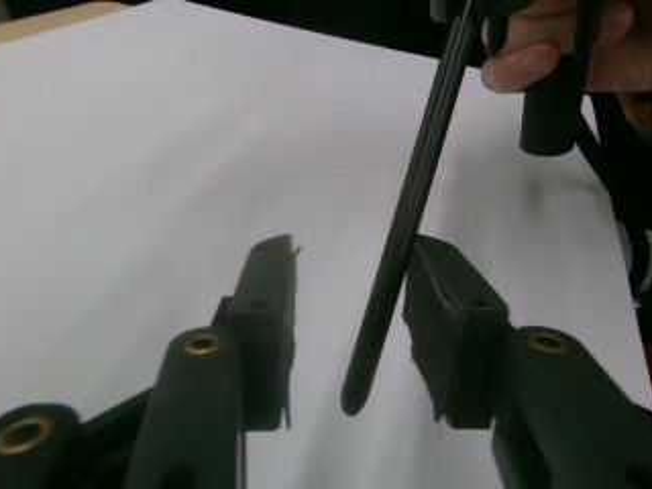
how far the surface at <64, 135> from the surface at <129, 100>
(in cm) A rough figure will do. 6 cm
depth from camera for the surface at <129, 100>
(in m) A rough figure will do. 0.32 m
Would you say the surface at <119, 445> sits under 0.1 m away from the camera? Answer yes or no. yes
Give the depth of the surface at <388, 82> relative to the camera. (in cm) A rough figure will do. 41 cm
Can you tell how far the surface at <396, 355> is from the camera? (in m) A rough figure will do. 0.18 m
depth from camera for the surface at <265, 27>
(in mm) 493 mm
